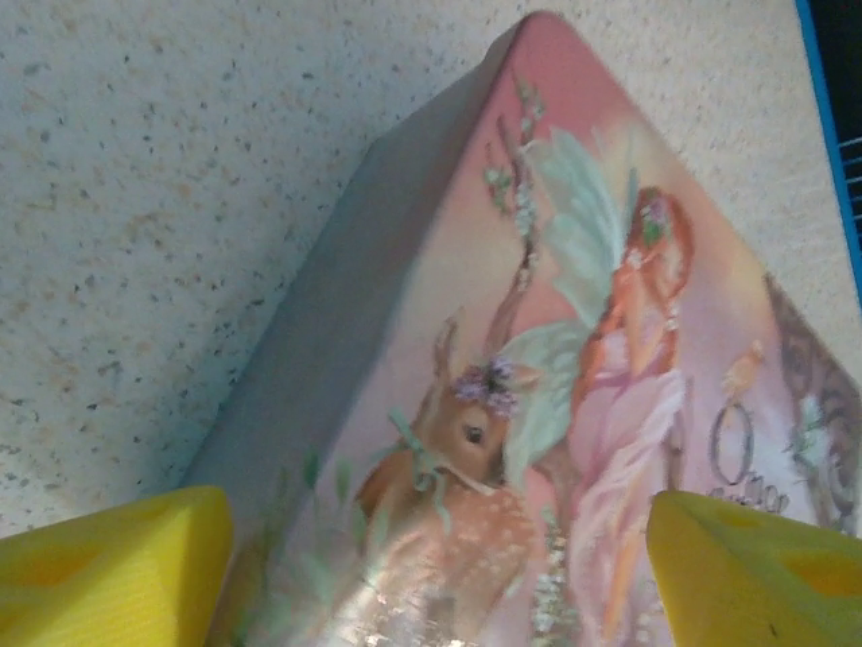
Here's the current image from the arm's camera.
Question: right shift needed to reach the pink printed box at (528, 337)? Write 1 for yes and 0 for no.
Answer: 1

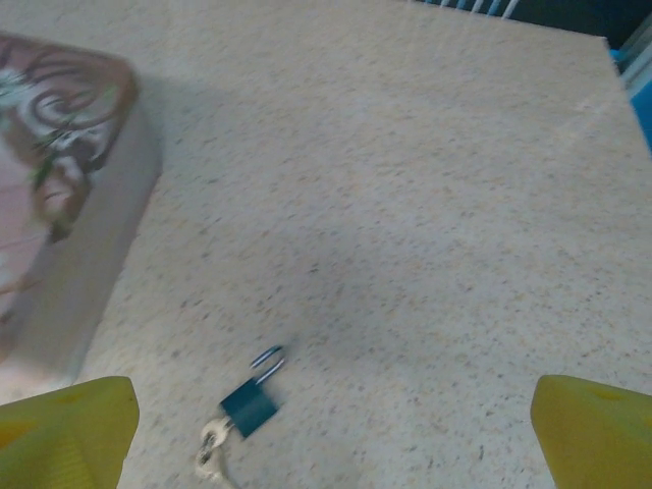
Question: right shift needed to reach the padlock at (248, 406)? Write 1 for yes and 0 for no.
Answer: 0

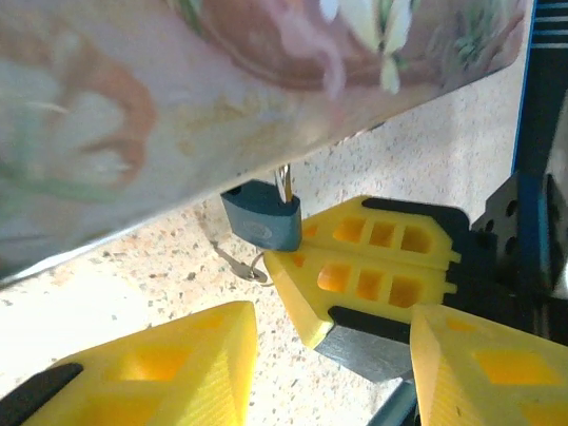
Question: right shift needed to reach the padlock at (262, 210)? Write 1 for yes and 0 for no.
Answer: 0

